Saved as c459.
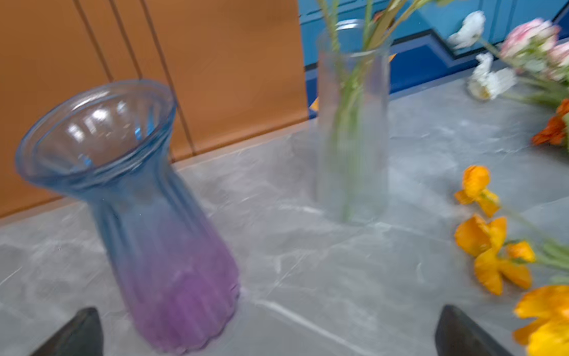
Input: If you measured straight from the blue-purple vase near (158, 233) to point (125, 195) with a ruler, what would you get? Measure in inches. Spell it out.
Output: two inches
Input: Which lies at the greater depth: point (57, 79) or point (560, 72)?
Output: point (560, 72)
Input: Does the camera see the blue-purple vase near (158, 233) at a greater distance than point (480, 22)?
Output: no
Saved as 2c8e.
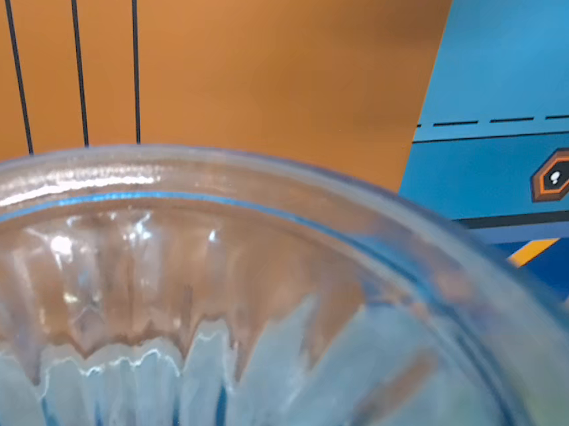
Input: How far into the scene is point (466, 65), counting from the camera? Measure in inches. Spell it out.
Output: fifteen inches
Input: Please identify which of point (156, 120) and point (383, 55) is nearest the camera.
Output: point (156, 120)
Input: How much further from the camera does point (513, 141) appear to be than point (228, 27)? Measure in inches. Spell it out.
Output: five inches
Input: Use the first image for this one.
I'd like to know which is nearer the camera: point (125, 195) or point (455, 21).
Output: point (125, 195)
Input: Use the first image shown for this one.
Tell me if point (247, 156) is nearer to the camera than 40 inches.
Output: yes
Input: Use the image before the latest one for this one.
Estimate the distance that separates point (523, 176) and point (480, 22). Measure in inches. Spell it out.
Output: eleven inches
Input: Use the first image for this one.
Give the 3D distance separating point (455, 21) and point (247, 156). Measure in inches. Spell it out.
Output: sixteen inches
